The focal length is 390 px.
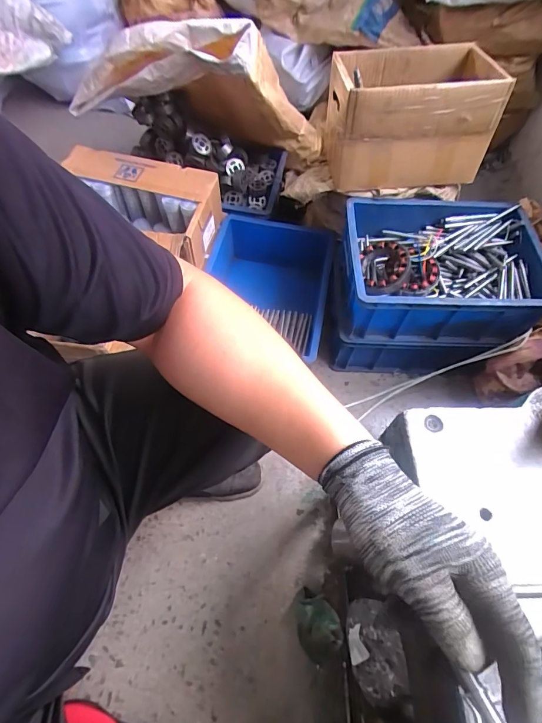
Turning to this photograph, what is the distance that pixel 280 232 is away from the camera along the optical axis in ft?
3.335

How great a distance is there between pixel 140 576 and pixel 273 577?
255mm

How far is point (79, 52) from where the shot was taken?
49.75 inches

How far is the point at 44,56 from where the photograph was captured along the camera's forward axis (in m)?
1.218

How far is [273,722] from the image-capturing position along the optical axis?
650mm

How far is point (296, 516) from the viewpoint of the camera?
80.9 centimetres

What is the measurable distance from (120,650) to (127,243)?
73.1cm

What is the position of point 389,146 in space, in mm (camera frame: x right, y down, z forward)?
(238, -434, 787)

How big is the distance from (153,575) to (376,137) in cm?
95.9

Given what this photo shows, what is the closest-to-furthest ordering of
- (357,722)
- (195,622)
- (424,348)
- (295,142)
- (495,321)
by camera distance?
(357,722) < (195,622) < (495,321) < (424,348) < (295,142)

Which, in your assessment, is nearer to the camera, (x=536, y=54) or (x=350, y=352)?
(x=350, y=352)

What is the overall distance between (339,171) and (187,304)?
2.302 feet

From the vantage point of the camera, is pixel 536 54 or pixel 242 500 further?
pixel 536 54

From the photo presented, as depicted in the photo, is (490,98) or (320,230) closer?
(490,98)

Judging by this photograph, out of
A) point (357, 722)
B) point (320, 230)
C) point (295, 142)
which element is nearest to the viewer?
point (357, 722)

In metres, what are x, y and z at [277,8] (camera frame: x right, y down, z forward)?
(0.018, -1.017, 1.128)

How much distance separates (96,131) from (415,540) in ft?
5.916

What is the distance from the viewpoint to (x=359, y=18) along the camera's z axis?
117.4 centimetres

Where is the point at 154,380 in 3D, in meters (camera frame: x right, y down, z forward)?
(-0.128, 0.020, 0.430)

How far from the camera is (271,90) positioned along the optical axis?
0.935 metres

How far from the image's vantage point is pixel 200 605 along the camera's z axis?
0.728 m

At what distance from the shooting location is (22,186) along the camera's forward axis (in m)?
0.240

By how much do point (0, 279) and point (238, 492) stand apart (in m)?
0.651
